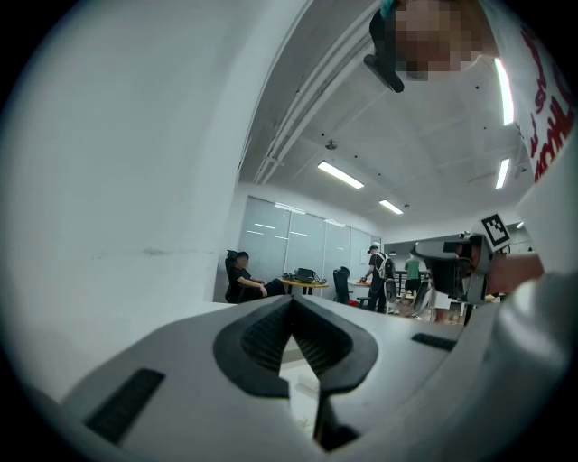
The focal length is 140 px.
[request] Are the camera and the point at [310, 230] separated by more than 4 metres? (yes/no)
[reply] no
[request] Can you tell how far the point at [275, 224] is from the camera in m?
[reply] 2.93 metres.
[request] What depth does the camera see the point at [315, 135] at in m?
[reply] It's roughly 2.45 metres from the lens.
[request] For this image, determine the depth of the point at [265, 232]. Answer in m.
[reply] It's roughly 2.81 metres from the lens.
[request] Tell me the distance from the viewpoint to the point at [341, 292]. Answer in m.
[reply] Looks like 1.87 metres.
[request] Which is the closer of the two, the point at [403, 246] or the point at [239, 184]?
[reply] Should be the point at [239, 184].
